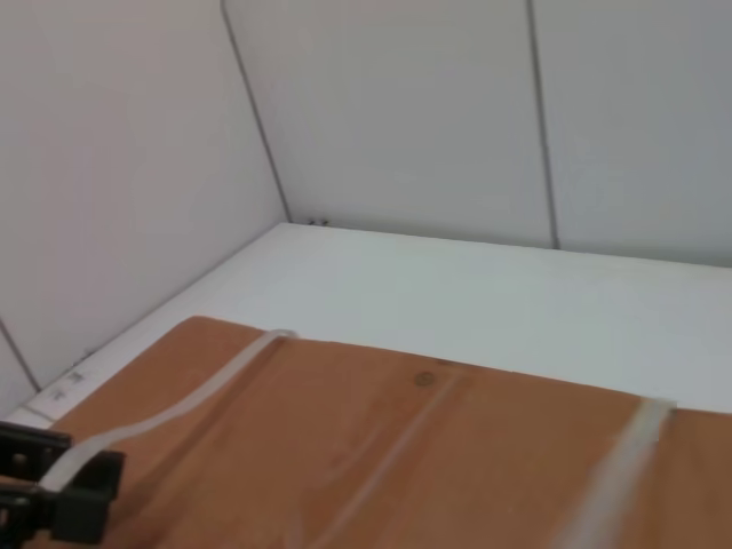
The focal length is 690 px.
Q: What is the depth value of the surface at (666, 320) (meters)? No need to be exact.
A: That's 0.59 meters.
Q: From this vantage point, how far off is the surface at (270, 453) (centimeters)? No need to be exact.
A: Its depth is about 55 centimeters.
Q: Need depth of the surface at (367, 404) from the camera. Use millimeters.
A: The camera is 576 millimeters from the surface at (367, 404).
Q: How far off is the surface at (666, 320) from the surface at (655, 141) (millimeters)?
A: Best guess: 165 millimeters.
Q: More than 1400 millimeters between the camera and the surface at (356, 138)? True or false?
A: False.
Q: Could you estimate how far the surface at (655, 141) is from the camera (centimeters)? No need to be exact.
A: It's 63 centimeters away.
